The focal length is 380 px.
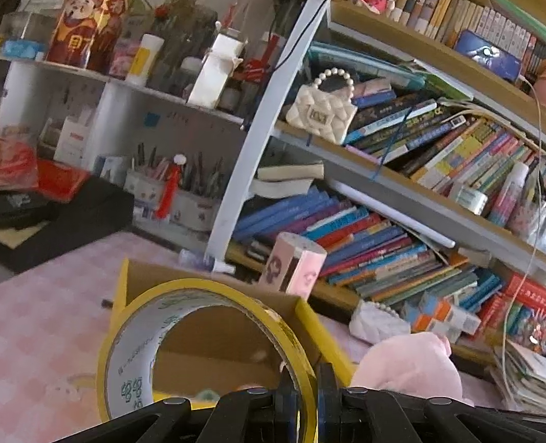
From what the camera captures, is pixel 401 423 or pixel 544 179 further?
pixel 544 179

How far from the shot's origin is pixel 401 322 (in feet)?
2.39

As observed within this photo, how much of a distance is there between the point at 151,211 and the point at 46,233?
326 mm

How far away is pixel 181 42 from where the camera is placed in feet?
2.82

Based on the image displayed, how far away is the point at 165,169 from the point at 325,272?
0.48 meters

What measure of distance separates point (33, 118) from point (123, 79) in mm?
461

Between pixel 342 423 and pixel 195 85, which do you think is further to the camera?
pixel 195 85

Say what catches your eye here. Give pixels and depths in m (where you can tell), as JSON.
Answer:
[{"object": "open yellow cardboard box", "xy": [310, 331], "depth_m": 0.453}, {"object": "pink checked tablecloth", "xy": [3, 337], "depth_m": 0.351}, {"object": "yellow tape roll", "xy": [207, 297]}]

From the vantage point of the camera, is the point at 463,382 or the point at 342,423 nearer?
the point at 342,423

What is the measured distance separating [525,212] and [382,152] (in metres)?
0.35

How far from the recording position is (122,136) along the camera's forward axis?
98.9 cm

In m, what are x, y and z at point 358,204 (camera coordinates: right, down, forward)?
(0.184, -0.040, 0.813)

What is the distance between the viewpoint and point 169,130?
3.493ft

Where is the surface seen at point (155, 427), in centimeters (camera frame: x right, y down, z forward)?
(-2.8, 4.5, 7.4)

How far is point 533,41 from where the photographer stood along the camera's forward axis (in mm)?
703

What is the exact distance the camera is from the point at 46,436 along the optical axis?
262mm

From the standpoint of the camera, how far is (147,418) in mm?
79

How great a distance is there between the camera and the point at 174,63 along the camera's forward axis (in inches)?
34.09
